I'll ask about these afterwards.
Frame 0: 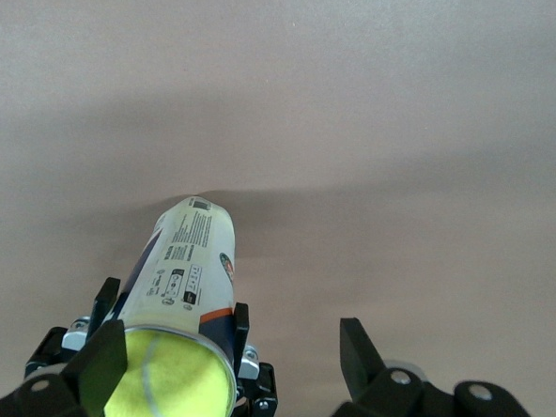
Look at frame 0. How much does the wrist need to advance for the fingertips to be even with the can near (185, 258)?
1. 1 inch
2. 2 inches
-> 2.
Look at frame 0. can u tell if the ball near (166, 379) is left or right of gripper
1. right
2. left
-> 2.
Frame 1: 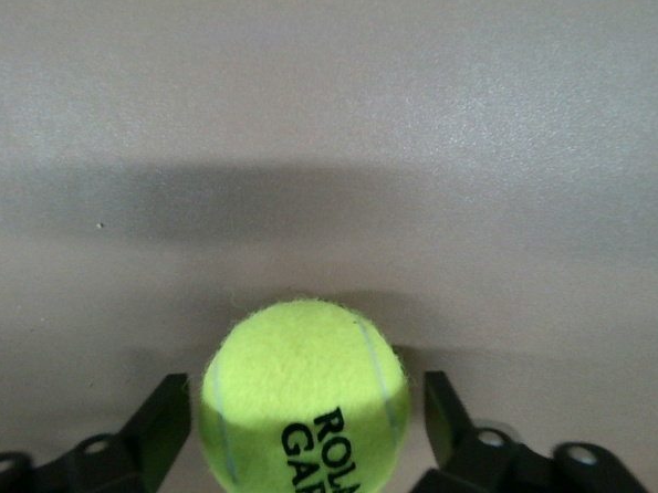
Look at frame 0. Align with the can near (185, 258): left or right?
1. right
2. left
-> 2.
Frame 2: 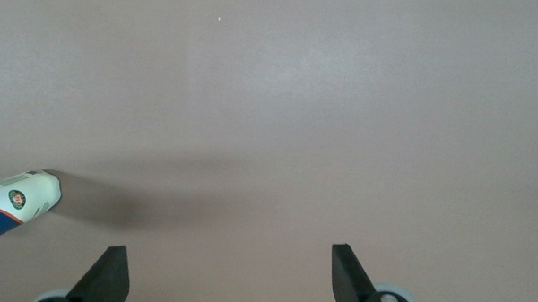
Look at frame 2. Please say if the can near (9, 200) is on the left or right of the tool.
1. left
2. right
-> 1.
